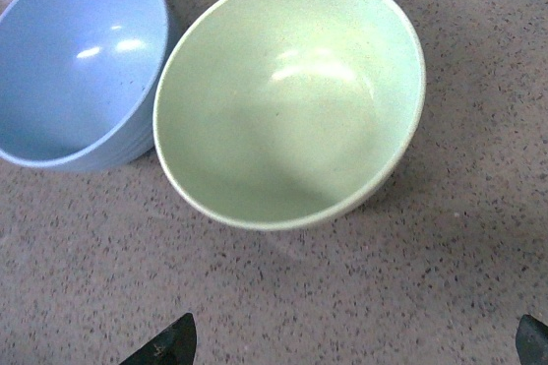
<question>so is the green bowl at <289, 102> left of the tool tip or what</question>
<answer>yes</answer>
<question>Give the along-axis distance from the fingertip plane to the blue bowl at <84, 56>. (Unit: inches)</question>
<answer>9.1 in</answer>
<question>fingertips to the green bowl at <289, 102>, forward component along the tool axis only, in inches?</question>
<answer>7.0 in</answer>
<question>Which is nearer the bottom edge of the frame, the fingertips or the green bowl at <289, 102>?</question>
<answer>the fingertips</answer>
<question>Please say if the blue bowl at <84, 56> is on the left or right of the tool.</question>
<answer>left</answer>
